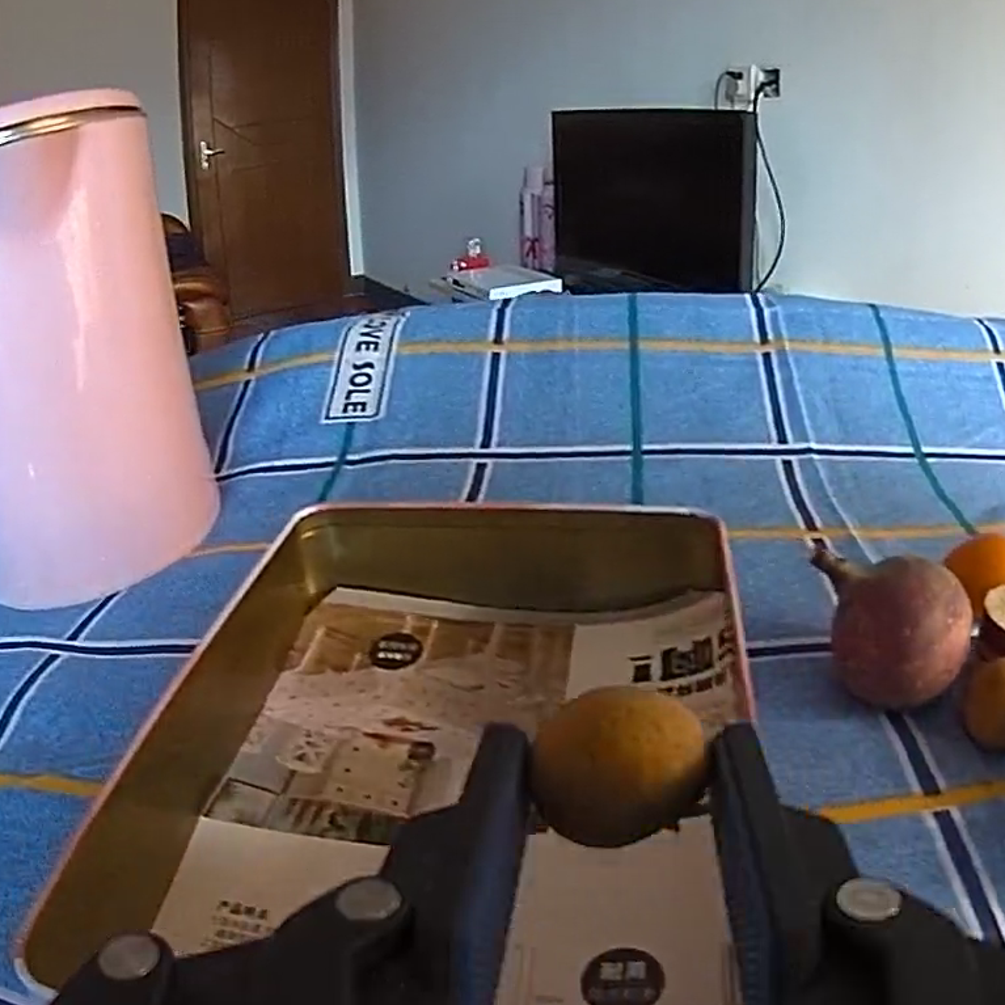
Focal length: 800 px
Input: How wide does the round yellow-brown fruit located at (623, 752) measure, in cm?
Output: about 2.5 centimetres
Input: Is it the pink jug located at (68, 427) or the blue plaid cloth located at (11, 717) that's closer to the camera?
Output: the blue plaid cloth
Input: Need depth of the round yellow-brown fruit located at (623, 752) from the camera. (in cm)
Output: about 10.9 centimetres
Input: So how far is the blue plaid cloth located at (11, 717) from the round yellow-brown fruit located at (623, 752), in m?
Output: about 0.250 metres
